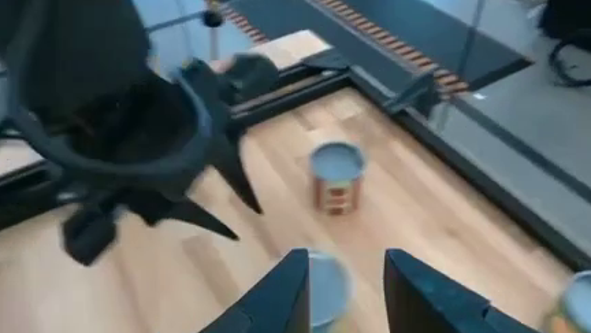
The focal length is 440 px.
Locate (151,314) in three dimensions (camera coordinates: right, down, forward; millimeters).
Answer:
(-141, 145, 433)

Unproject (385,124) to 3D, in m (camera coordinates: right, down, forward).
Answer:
(0.126, -0.059, 0.627)

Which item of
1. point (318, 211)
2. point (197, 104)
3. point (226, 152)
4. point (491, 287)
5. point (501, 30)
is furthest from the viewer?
point (501, 30)

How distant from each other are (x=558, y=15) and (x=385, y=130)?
6.727 feet

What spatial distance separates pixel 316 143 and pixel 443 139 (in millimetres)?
168

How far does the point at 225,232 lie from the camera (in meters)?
0.343

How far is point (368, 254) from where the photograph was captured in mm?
471

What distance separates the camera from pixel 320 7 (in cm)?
261.3

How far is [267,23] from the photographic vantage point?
2.505 metres

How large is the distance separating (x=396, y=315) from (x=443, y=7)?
9.070ft

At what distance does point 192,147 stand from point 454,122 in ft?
5.821

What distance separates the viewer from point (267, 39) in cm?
237.7

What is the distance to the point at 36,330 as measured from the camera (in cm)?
42.7

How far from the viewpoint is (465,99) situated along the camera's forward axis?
196.2 cm

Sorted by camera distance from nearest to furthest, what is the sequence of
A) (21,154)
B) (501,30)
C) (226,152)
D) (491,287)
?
(226,152) → (491,287) → (21,154) → (501,30)

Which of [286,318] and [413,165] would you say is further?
[413,165]

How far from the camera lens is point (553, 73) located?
207.2cm

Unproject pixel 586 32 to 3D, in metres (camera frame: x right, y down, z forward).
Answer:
(1.379, -0.635, 2.079)

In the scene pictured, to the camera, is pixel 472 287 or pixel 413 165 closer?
pixel 472 287

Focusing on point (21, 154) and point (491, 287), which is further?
point (21, 154)

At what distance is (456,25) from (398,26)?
1.026ft

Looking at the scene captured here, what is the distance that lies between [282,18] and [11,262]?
89.13 inches

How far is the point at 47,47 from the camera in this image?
0.619 feet
